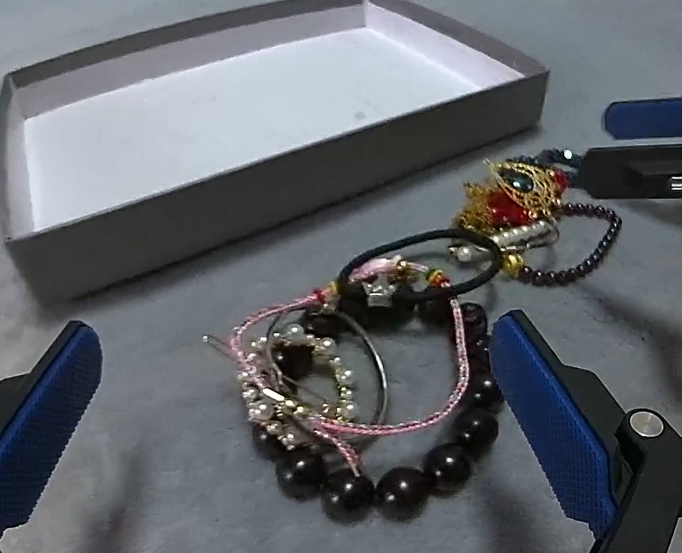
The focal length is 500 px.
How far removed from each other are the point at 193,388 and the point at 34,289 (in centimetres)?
7.2

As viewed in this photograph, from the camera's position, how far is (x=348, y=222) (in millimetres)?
219

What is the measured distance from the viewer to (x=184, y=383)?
0.160m

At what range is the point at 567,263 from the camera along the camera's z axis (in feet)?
0.665

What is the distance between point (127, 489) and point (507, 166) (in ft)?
0.657

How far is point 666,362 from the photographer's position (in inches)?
6.46

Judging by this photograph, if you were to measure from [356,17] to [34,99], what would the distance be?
0.853 ft

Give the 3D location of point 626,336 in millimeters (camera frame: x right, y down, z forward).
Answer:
(112, 28, 173)

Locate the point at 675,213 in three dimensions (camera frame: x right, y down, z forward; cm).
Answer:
(18.2, -2.5, 22.6)

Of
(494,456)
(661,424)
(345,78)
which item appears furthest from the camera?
(345,78)

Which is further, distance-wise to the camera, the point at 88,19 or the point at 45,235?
the point at 88,19

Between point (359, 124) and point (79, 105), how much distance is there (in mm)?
186

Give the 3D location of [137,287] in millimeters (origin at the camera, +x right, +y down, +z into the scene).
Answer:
(-80, 6, 187)

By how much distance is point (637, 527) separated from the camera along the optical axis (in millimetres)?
54

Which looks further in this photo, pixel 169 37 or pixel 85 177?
pixel 169 37

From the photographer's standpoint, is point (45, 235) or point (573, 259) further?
point (573, 259)

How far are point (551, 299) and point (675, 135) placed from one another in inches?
3.97

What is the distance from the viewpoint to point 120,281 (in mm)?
188

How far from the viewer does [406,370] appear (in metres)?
0.168

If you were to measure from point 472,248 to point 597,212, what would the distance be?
0.263ft

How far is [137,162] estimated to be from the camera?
242 millimetres

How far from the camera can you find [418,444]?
149 millimetres

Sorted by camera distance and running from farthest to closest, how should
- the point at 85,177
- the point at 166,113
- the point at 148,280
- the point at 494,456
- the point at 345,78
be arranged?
the point at 345,78, the point at 166,113, the point at 85,177, the point at 148,280, the point at 494,456
